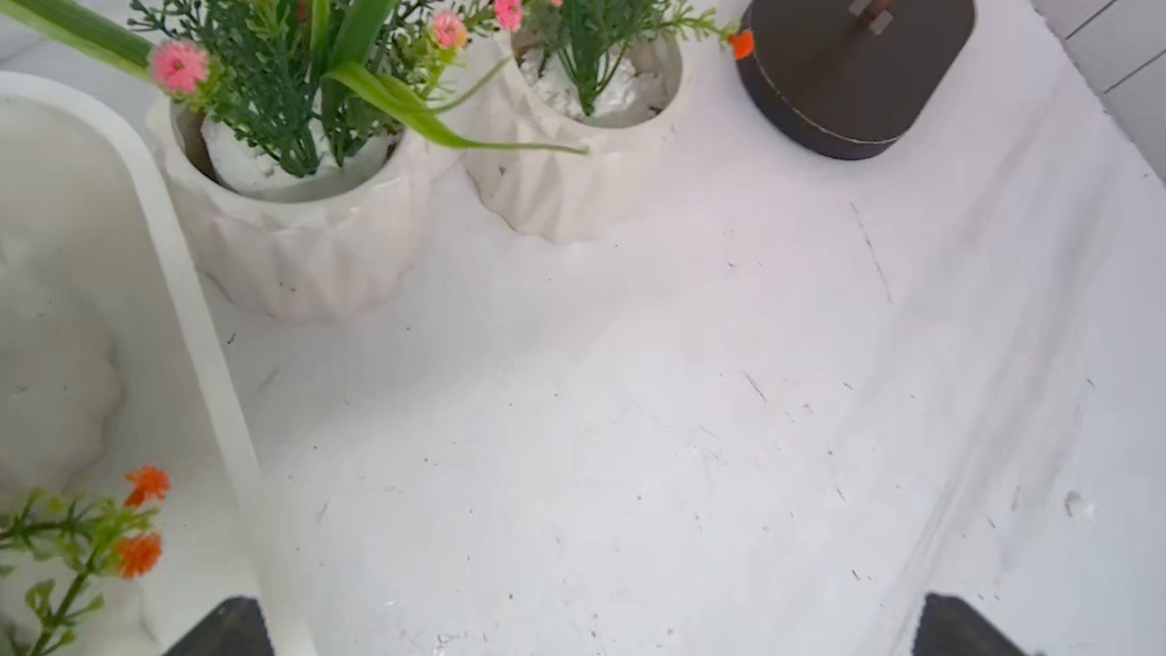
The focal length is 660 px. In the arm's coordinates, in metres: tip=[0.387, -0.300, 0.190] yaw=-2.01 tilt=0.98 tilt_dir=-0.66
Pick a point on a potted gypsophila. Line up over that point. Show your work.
Potted gypsophila: pixel (306, 241)
Spot straight below the gripper: (434, 622)
Offset right in the picture ~ -0.057 m
Offset up in the picture ~ 0.100 m
Picture right, in the arm's axes = (cos(yaw), sin(yaw)) = (cos(-2.01), sin(-2.01)) = (-0.425, -0.905)
Picture up, in the arm's axes = (-sin(yaw), cos(yaw)) = (0.905, -0.425)
Move = offset right * picture right + offset up * picture up = -0.057 * (-0.425, -0.905) + 0.100 * (0.905, -0.425) = (0.115, 0.009) m
Goal = tip + move = (0.387, -0.300) + (0.115, 0.009) = (0.502, -0.291) m
Distance to move = sqrt(0.115**2 + 0.009**2) = 0.115 m
Lined up to begin with (within 0.02 m)? 0.115 >= 0.02, so no
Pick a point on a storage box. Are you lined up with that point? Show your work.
Storage box: pixel (188, 295)
Spot straight below the gripper: (434, 622)
Offset right in the picture ~ -0.084 m
Offset up in the picture ~ 0.075 m
Picture right, in the arm's axes = (cos(yaw), sin(yaw)) = (cos(-2.01), sin(-2.01)) = (-0.425, -0.905)
Picture up, in the arm's axes = (-sin(yaw), cos(yaw)) = (0.905, -0.425)
Move = offset right * picture right + offset up * picture up = -0.084 * (-0.425, -0.905) + 0.075 * (0.905, -0.425) = (0.104, 0.044) m
Goal = tip + move = (0.387, -0.300) + (0.104, 0.044) = (0.491, -0.256) m
Distance to move = sqrt(0.104**2 + 0.044**2) = 0.113 m
Lined up (within 0.02 m)? 0.113 >= 0.02, so no
